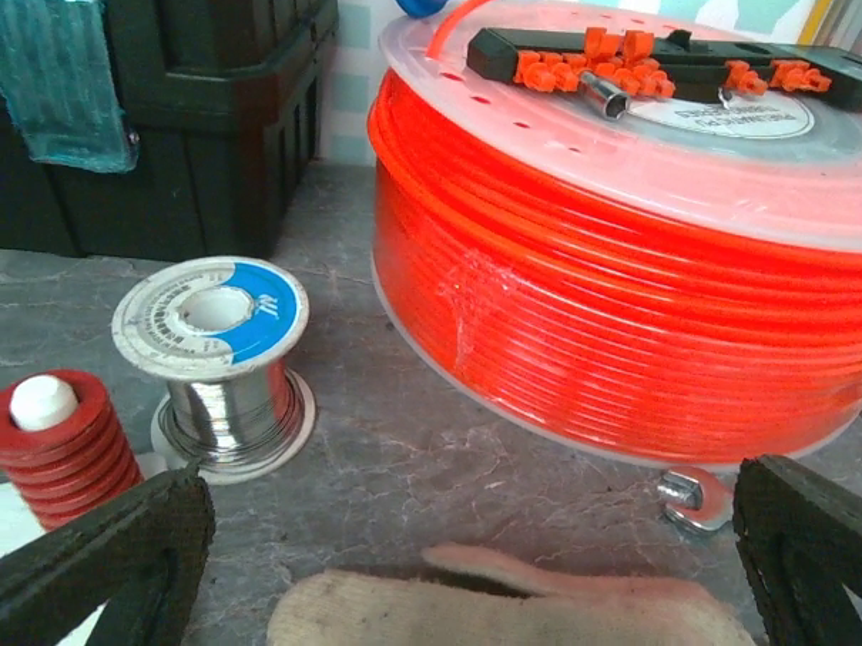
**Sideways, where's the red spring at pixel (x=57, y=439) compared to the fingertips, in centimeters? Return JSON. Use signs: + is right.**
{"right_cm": -11}

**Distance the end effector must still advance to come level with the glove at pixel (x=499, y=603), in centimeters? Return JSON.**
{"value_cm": 3}

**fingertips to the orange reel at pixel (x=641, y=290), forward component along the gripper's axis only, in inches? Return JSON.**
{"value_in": 4}

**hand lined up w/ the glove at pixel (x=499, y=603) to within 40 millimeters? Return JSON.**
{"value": false}

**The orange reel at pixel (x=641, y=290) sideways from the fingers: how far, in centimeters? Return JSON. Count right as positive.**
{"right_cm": 6}

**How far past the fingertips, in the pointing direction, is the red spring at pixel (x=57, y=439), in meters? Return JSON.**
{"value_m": 0.04}

